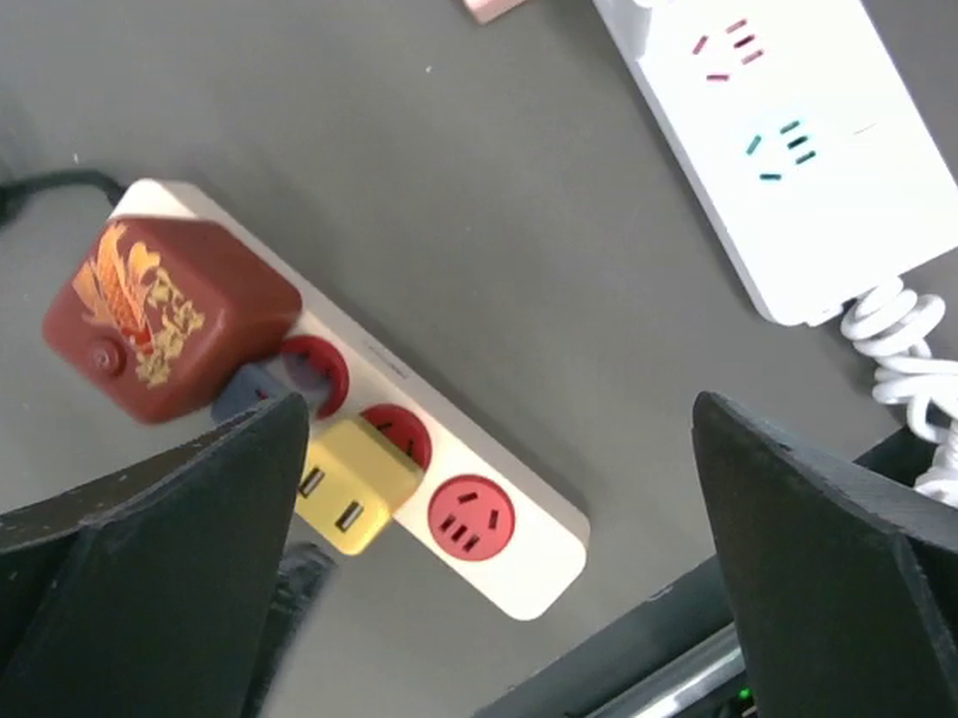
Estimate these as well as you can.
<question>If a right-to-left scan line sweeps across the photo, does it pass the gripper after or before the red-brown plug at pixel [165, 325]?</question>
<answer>before</answer>
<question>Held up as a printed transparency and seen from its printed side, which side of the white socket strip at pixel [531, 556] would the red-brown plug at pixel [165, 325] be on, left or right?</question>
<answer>left</answer>
